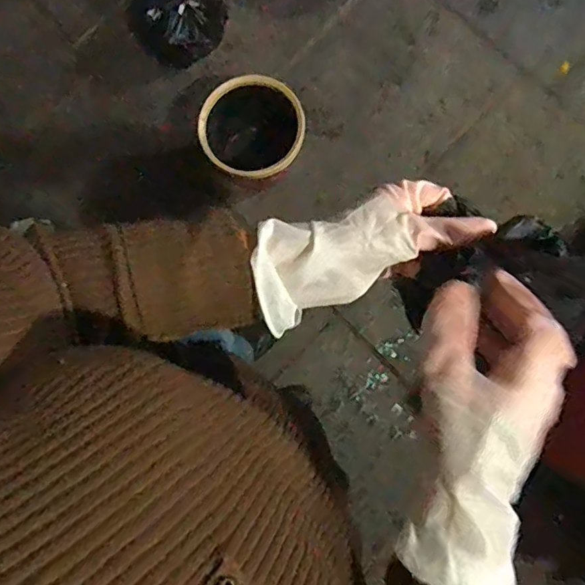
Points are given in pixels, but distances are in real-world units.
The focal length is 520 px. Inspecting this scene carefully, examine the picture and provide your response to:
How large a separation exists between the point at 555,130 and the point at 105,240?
59.41 inches

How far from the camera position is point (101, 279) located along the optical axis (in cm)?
36.6

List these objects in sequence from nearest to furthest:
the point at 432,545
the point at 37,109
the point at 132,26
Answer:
the point at 432,545 → the point at 132,26 → the point at 37,109

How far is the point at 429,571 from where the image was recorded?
0.336 metres

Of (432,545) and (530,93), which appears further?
(530,93)

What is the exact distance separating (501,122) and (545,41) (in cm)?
28.2

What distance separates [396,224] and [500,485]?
17.9 centimetres

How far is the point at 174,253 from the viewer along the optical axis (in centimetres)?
37.3

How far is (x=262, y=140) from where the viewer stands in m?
1.476

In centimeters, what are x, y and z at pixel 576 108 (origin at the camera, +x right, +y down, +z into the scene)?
(83.8, -54.7, 150.9)

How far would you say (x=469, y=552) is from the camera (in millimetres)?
330

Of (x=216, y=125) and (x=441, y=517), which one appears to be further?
(x=216, y=125)

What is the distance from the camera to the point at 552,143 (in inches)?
58.46

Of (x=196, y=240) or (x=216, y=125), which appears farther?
(x=216, y=125)

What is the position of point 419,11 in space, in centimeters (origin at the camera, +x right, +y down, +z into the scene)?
(39.1, -86.7, 151.3)

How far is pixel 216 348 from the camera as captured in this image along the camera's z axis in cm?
41.8

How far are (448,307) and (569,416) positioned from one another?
1.298 metres

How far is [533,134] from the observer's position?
1.487 meters

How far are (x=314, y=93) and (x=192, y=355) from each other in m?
1.311

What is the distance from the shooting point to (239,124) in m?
1.399

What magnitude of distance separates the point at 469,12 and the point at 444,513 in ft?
5.235

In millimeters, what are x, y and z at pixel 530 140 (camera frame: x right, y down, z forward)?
(685, -444, 1481)

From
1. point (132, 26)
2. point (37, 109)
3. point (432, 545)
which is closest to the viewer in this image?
point (432, 545)
